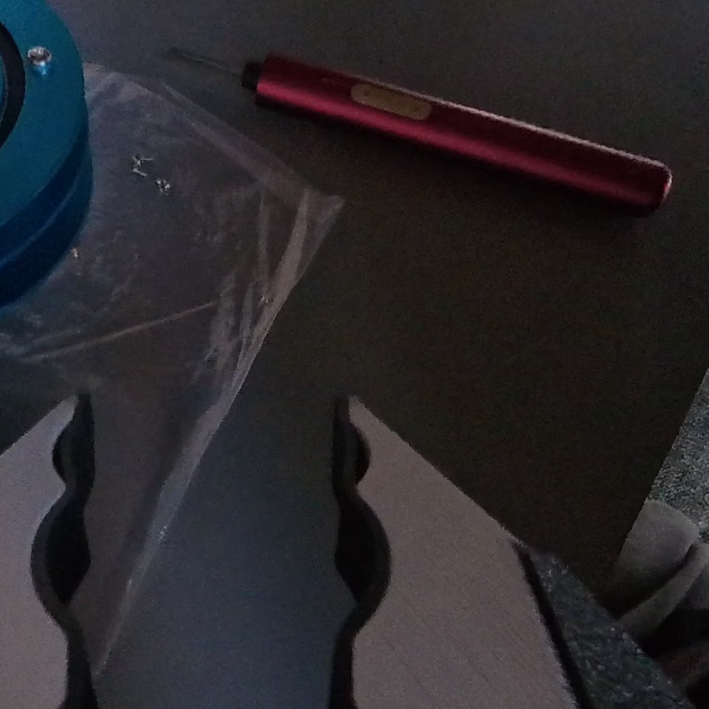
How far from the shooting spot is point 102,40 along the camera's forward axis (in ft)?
1.00

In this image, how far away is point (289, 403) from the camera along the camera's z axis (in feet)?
0.77

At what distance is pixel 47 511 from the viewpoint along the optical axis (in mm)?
90

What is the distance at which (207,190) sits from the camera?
27.3cm

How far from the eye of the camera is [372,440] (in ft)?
0.39

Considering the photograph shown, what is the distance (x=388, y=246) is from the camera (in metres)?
0.28

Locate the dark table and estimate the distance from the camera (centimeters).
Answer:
(517, 2), 37.7 centimeters

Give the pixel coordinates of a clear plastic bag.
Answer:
(184,253)

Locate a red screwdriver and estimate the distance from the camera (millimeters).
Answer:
(463, 131), 300 millimeters

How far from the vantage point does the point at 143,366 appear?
0.23 meters

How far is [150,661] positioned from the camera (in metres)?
0.18
